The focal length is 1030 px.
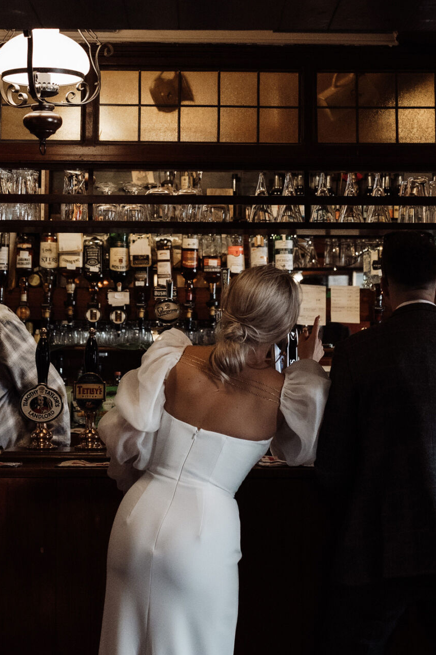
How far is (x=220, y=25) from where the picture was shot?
3.37m

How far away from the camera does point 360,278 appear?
6.00 m

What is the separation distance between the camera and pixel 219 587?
8.43 feet

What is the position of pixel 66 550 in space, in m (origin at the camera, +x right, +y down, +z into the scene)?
(-0.44, 0.65, 3.06)

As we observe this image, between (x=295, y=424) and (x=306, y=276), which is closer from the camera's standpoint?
(x=295, y=424)

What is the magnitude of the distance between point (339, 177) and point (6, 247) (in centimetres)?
195

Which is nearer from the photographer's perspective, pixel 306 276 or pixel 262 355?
pixel 262 355

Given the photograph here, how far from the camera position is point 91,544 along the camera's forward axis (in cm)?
306

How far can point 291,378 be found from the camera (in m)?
2.72

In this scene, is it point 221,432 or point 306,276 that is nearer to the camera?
point 221,432

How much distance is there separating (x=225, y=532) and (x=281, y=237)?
338 centimetres

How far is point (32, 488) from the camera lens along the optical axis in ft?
10.0

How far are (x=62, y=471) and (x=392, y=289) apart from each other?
110 centimetres

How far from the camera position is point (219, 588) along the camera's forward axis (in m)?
2.57

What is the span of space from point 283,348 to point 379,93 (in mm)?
1624

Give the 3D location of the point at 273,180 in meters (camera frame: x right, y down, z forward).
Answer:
(0.31, -0.83, 5.73)

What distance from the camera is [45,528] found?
3056 millimetres

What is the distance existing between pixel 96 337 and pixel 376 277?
1.67 metres

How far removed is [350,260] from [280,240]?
0.48 m

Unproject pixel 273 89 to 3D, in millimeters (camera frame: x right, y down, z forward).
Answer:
(315, -1356, 5783)

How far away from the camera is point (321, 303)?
5.96m
